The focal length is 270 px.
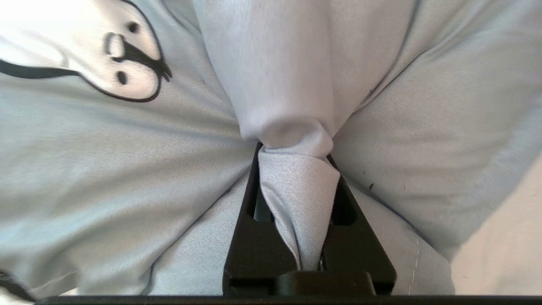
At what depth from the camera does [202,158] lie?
0.14 metres

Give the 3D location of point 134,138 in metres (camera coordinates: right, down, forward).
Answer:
(-0.068, -0.008, 0.135)

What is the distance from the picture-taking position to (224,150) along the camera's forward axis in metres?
0.14

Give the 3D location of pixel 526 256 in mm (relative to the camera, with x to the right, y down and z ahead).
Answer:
(153, 62, 162)

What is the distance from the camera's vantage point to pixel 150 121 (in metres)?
0.14

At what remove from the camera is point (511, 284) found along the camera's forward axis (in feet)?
0.52

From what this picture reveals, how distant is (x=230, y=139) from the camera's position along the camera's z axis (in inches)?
5.30

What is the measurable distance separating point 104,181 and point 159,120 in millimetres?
39

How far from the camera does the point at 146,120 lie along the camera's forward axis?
5.43 inches

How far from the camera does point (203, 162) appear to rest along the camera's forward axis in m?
0.14

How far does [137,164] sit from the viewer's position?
13.2 cm
